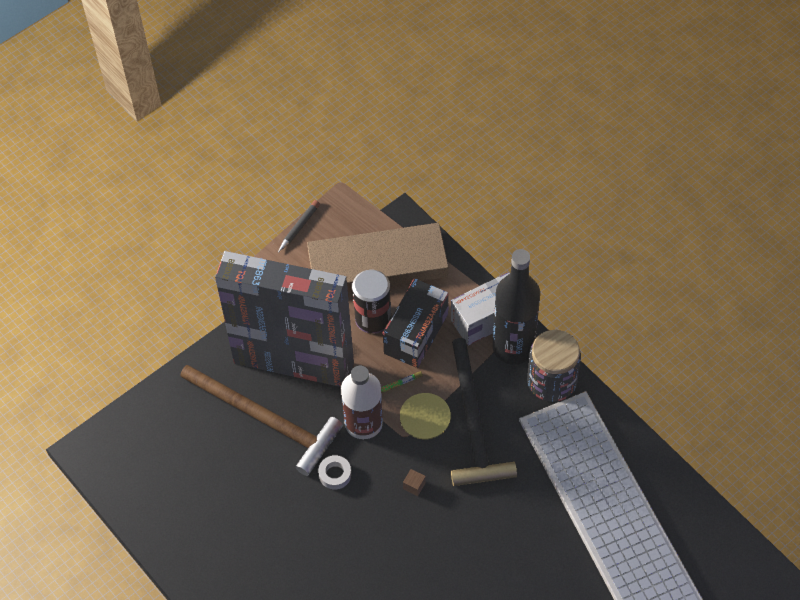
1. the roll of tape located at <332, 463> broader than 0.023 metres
Yes
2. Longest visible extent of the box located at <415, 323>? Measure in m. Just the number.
0.14
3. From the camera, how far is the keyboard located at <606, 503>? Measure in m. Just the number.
2.79
